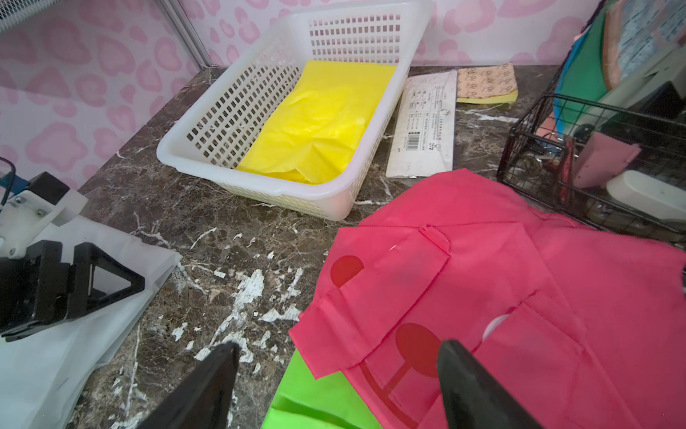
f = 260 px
the folded white raincoat located at (x=41, y=359) depth (from camera) (inches): 10.4
the pink raincoat located at (x=527, y=278) z-depth (inches): 8.8
the folded yellow raincoat located at (x=322, y=123) z-depth (inches): 14.6
